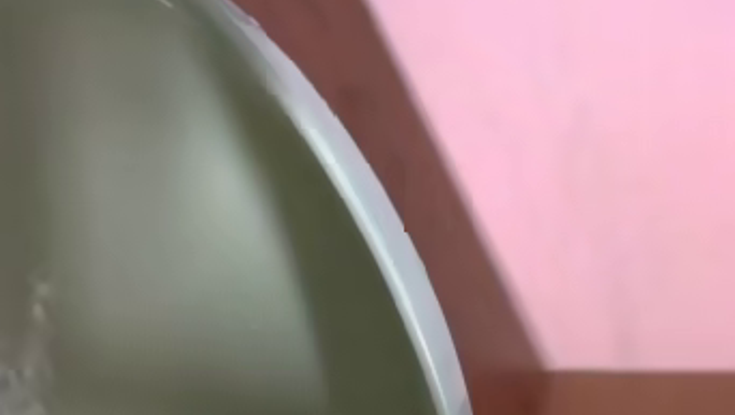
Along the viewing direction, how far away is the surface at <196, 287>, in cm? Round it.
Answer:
13 centimeters
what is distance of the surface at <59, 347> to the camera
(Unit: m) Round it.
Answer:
0.15 meters
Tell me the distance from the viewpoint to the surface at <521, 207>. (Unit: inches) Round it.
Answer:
29 inches
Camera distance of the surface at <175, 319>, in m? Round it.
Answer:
0.14 meters
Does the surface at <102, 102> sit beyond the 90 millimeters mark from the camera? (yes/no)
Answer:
yes
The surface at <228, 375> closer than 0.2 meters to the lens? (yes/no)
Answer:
yes
